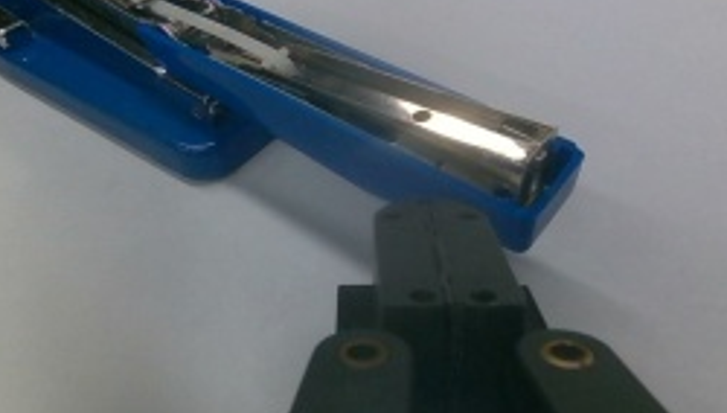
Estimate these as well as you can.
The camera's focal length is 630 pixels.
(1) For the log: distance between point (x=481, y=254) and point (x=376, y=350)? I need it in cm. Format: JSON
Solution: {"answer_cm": 2.3}
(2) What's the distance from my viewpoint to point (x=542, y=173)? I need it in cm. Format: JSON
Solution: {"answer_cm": 12.2}
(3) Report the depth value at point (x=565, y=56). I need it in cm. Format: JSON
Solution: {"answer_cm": 20.3}
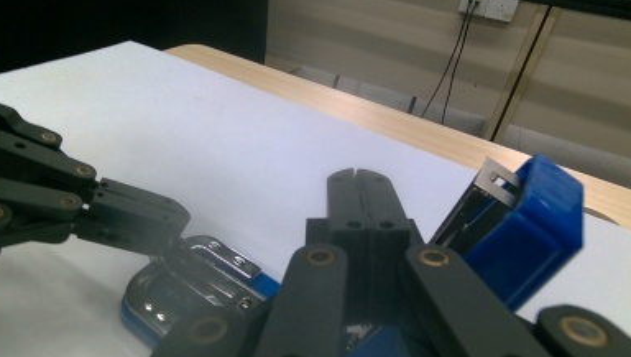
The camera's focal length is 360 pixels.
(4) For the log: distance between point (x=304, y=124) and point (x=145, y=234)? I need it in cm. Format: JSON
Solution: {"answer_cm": 20.3}
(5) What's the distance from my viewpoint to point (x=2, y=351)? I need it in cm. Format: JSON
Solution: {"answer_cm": 16.0}
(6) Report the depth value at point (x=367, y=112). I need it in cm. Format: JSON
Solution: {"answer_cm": 40.8}
